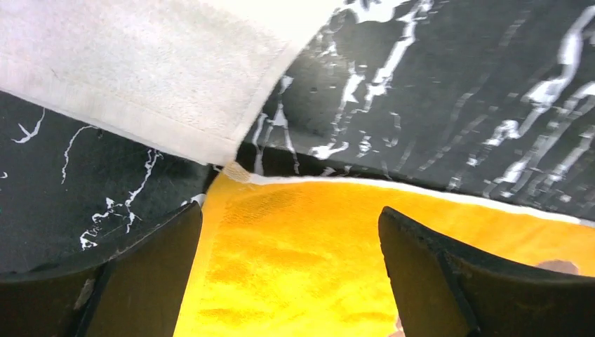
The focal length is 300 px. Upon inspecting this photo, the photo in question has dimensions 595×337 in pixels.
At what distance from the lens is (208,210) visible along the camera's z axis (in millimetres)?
176

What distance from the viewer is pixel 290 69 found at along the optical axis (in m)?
0.15

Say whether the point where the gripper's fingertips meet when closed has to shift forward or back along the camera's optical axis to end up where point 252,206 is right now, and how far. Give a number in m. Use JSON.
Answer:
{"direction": "forward", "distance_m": 0.034}

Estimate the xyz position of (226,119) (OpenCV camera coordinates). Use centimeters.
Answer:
(-3.2, -2.6, 14.8)

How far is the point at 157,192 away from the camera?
16.5 centimetres

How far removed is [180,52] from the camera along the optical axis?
0.13m

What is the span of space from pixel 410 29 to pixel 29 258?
24.0 centimetres

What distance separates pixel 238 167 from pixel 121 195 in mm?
63

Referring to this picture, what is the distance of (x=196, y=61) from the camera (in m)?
0.13

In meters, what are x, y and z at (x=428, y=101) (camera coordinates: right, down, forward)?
(0.081, -0.041, 0.179)

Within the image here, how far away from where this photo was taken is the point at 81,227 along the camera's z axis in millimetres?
164

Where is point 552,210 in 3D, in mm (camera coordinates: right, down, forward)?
(230, 35, 264)

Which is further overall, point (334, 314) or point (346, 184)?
point (334, 314)

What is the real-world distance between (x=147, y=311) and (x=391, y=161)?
0.16 metres

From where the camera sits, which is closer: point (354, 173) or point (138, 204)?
point (138, 204)

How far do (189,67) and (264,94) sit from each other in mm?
36

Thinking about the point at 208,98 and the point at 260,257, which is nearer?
the point at 208,98

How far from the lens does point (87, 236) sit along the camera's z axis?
6.58 inches

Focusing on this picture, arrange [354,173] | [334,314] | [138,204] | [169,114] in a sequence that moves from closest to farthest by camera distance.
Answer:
[169,114]
[138,204]
[354,173]
[334,314]

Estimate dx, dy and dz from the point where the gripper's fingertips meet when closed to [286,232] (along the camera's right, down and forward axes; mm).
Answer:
(-2, 21, 51)

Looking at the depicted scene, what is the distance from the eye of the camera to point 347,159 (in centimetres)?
18.5

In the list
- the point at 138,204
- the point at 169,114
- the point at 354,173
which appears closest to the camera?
the point at 169,114

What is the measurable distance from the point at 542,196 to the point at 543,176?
24mm

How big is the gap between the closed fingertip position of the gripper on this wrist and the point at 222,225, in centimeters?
5.5

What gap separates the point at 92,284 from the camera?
70 millimetres

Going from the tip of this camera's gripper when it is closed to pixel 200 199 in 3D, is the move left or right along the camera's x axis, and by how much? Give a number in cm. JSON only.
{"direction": "left", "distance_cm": 5.0}

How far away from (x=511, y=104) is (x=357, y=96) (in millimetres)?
111
